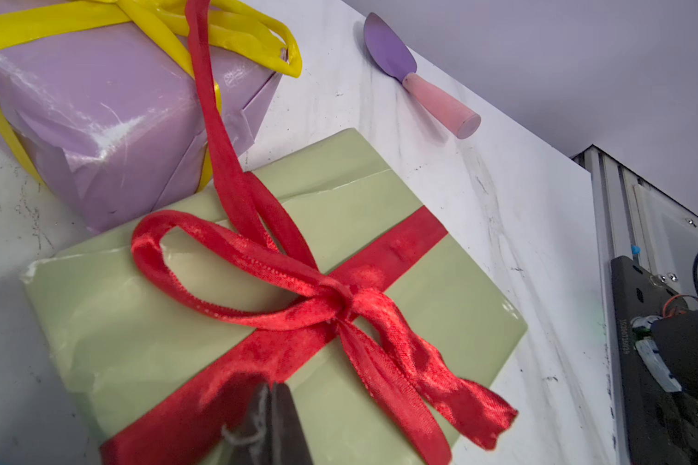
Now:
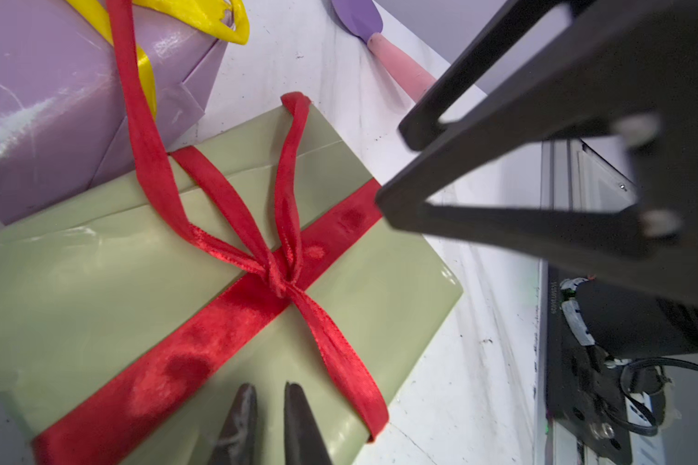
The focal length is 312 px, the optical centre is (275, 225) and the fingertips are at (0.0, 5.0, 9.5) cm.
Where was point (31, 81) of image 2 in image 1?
[127, 102]
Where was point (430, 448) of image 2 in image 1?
out of view
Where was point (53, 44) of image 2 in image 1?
[144, 75]
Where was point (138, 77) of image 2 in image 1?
[214, 99]
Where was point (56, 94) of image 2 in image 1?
[147, 113]
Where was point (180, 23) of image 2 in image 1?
[244, 58]
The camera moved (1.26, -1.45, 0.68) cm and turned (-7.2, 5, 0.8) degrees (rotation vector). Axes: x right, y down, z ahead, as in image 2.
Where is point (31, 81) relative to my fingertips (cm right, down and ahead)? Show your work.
In image 1: (127, 102)
Lens distortion: small
With the camera's turn undone = (127, 102) rotated by (7.2, -5, -0.8) degrees = (79, 49)
Shift in x = 79 - 31 = 48 px
Pixels from centre = 79 - 275 = -196 px
Depth = (focal length * move right - pixels from centre * move ahead) / shift = (312 * 1.26 - (-196) * 0.68) / 48 = (393.12 - (-133.28)) / 48 = 526.4 / 48 = 11.0 cm
Right of the camera ~ -8.6 cm
Down from the camera ~ -4.8 cm
Offset = (right, down, depth) - fingertips = (-8.6, -4.8, 11.0) - (0.0, 5.0, 9.5) = (-8.6, -9.8, 1.5) cm
Between the fingers? no
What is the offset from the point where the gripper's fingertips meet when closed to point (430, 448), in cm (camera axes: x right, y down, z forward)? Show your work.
In image 1: out of view, so can't triangulate
Estimated depth ~ 18.9 cm
Right of the camera ~ 9.4 cm
Down from the camera ~ 12.7 cm
Offset = (right, down, depth) - fingertips = (9.4, 12.7, 18.9) - (0.0, 5.0, 9.5) = (9.4, 7.7, 9.4) cm
Between the fingers? no
